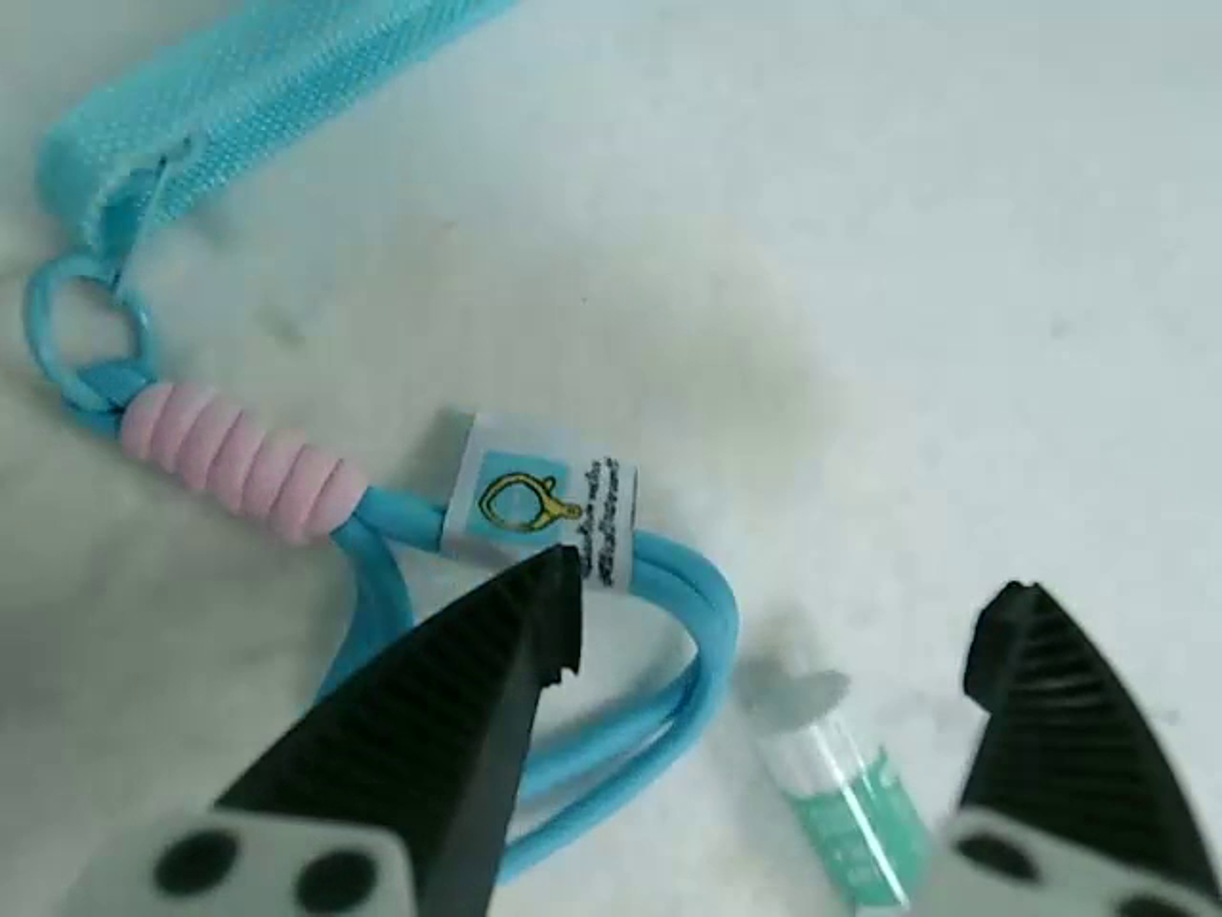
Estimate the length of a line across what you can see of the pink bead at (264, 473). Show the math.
Physical span ≈ 4.0 cm
Opposite edges: (131, 404), (345, 516)
Apparent span = √((345 − 131)² + (516 − 404)²) = 242 px
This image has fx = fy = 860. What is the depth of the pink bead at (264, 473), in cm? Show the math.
Depth = focal length × physical span / apparent span = 860 × 4.0 / 242 = 14.2 cm
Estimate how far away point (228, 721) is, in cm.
15.4
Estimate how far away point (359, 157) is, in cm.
17.1
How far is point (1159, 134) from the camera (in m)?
0.227
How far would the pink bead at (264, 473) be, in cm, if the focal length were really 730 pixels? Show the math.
Depth = focal length × physical span / apparent span = 730 × 4.0 / 242 = 12.1 cm
